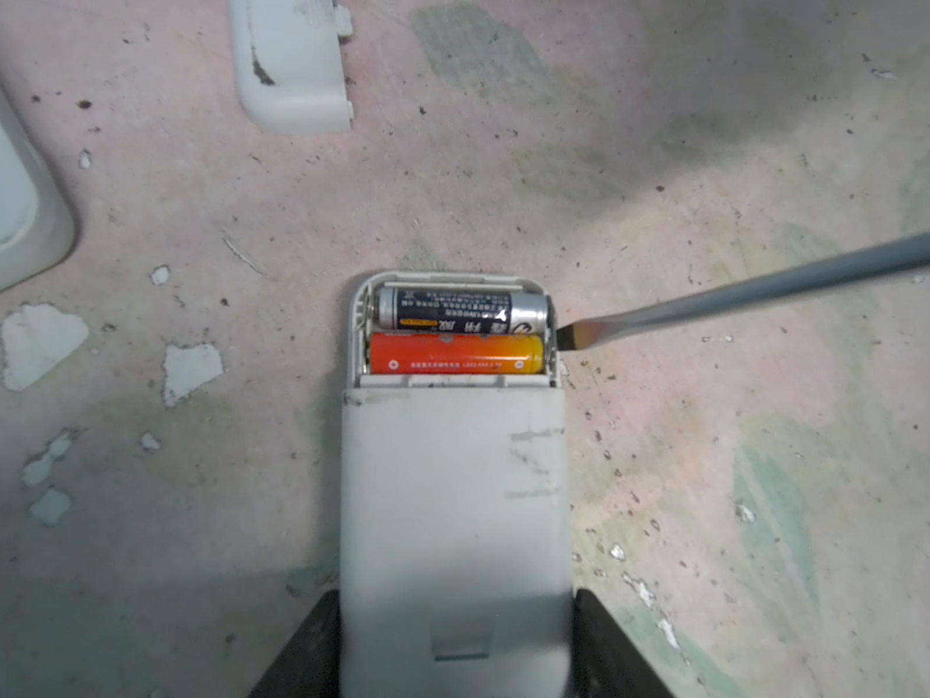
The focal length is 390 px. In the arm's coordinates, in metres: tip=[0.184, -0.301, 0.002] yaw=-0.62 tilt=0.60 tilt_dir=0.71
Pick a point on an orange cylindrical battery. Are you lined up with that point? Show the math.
Orange cylindrical battery: at (456, 355)
Going straight down, the gripper lands at: (451, 608)
Gap right in the picture ≈ 0.001 m
Gap up in the picture ≈ 0.056 m
Picture right, in the arm's axes = (cos(yaw), sin(yaw)) = (cos(-0.62), sin(-0.62)) = (0.814, -0.581)
Picture up, in the arm's axes = (-sin(yaw), cos(yaw)) = (0.581, 0.814)
Move = gap right · picture right + gap up · picture up = 0.001 · (0.814, -0.581) + 0.056 · (0.581, 0.814) = (0.033, 0.045) m
Goal = tip + move = (0.184, -0.301) + (0.033, 0.045) = (0.217, -0.256) m
Distance to move = √(0.033² + 0.045²) = 0.056 m
Lined up (within 0.02 m)? 0.056 ≥ 0.02, so no
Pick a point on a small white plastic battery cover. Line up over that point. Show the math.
Small white plastic battery cover: at (293, 66)
Going straight down, the gripper lands at: (451, 608)
Gap right in the picture ≈ -0.040 m
Gap up in the picture ≈ 0.125 m
Picture right, in the arm's axes = (cos(yaw), sin(yaw)) = (cos(-0.62), sin(-0.62)) = (0.814, -0.581)
Picture up, in the arm's axes = (-sin(yaw), cos(yaw)) = (0.581, 0.814)
Move = gap right · picture right + gap up · picture up = -0.040 · (0.814, -0.581) + 0.125 · (0.581, 0.814) = (0.040, 0.125) m
Goal = tip + move = (0.184, -0.301) + (0.040, 0.125) = (0.224, -0.176) m
Distance to move = √(0.040² + 0.125²) = 0.131 m
Lined up already (within 0.02 m)? 0.131 ≥ 0.02, so no
